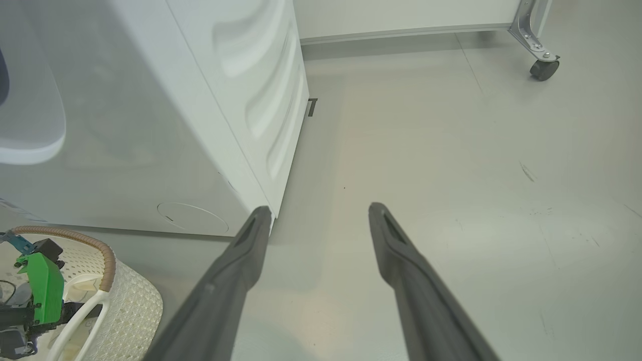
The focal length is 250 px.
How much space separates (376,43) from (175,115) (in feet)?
2.50

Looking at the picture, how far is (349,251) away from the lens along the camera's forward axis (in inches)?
15.80

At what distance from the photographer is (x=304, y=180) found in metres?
0.51

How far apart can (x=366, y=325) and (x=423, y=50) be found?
0.75 meters

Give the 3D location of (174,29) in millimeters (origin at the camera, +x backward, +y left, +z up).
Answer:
(-196, 120, 121)

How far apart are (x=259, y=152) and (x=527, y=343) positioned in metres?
0.43

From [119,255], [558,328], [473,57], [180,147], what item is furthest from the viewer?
[473,57]

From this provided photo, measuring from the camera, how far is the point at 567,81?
57.3 cm

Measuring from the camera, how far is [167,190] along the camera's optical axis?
319mm

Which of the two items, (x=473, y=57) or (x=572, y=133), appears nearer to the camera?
(x=572, y=133)

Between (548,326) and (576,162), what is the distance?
0.32 m

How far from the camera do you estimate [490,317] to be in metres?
0.32

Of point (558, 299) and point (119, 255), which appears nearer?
point (558, 299)

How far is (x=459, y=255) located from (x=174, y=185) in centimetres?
41.3

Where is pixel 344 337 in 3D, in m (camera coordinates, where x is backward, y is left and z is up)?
(-0.330, -0.029, -0.214)

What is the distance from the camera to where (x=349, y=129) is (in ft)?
1.90

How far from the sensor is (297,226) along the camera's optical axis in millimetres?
444

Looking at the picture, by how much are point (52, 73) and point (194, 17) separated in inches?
4.91

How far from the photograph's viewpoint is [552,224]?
1.253ft

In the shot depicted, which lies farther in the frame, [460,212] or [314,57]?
[314,57]

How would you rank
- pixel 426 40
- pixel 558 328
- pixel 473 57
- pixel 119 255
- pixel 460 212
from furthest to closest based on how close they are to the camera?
pixel 426 40 → pixel 473 57 → pixel 119 255 → pixel 460 212 → pixel 558 328

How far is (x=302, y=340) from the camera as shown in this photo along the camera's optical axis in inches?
13.21

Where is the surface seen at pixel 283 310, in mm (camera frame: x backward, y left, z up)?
(-362, 57, -195)
